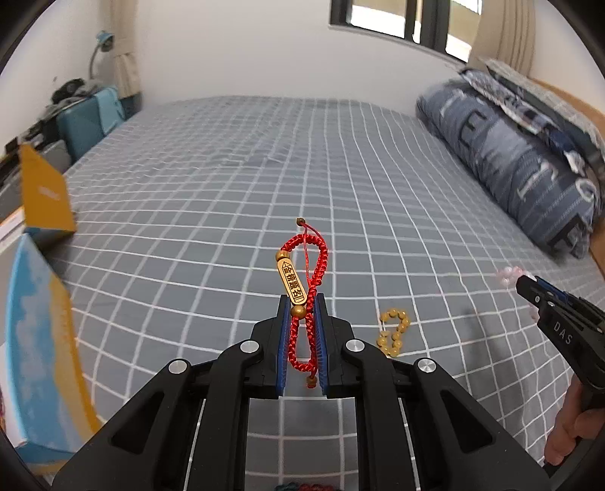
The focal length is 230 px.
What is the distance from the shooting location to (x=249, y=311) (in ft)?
0.754

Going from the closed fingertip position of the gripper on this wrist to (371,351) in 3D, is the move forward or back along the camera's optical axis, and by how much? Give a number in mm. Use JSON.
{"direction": "back", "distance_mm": 59}

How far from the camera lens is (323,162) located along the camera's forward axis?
0.540 m

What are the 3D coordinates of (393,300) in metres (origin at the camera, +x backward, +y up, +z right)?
(-0.253, -0.061, 0.107)

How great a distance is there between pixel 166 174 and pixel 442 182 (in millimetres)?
712

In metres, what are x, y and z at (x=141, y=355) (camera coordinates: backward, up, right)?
(-0.173, -0.107, -0.160)

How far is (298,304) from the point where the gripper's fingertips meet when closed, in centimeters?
1.8

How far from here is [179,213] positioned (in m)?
0.348

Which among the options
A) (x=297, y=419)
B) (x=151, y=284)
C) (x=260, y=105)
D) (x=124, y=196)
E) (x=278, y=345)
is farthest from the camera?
(x=260, y=105)

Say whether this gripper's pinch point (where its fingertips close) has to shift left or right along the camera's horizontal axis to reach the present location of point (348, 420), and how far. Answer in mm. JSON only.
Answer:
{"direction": "right", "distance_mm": 41}

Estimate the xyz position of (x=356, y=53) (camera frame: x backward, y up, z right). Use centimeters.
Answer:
(-72.8, 85.3, 24.2)

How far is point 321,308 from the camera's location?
10.3 cm

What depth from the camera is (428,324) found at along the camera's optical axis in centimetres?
22.9

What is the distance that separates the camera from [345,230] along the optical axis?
34.5cm

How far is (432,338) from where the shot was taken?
0.707 ft

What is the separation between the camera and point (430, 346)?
208 millimetres

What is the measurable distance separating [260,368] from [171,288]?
0.220m

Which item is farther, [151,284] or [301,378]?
[151,284]

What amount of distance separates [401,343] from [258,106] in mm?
947

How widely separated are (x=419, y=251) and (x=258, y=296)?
0.792ft

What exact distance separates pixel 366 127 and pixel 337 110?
6.52 inches

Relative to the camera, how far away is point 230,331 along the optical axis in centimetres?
21.1

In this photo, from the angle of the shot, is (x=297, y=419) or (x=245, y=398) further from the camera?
(x=297, y=419)

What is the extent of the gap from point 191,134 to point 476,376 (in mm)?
903

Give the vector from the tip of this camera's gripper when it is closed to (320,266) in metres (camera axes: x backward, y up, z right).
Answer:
(-0.004, 0.024, 0.012)

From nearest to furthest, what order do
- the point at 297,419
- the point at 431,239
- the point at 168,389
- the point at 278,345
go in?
1. the point at 168,389
2. the point at 278,345
3. the point at 297,419
4. the point at 431,239

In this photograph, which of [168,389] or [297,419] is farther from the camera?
[297,419]
